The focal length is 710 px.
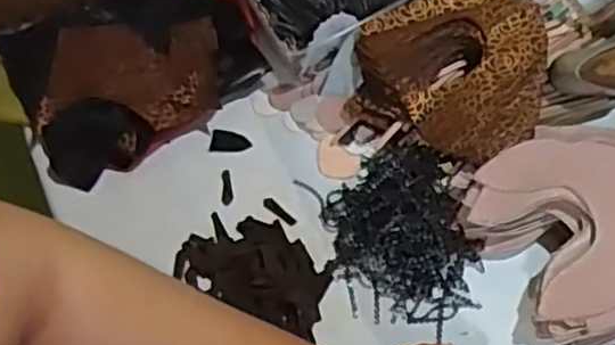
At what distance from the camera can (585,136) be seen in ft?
2.211

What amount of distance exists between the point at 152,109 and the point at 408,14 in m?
0.283

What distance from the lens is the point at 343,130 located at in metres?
0.743

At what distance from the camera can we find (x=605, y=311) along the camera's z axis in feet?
1.925

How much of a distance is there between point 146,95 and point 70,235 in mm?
344

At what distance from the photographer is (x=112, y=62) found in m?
0.799

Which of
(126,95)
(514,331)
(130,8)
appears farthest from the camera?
(130,8)

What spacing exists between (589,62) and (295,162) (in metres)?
0.307

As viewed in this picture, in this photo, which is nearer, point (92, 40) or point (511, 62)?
point (511, 62)

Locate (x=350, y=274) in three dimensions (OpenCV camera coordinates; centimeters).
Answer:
(4.0, 9.7, 67.1)

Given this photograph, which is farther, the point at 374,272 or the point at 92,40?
the point at 92,40

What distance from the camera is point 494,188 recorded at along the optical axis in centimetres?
65.0

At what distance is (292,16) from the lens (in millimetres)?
766

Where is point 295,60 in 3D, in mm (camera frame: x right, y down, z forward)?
(-13, -118, 753)

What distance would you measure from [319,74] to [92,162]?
0.837ft

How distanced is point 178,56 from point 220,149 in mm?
118

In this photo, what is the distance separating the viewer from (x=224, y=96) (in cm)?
76.9

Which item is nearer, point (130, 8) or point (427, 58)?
point (427, 58)

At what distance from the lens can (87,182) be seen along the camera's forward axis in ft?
2.415

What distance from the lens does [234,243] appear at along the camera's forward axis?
698mm

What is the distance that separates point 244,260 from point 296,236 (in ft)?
0.212

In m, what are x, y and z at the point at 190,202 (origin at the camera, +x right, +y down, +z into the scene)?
(-0.119, 0.030, 0.734)

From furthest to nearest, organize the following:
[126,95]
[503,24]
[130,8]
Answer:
1. [130,8]
2. [126,95]
3. [503,24]
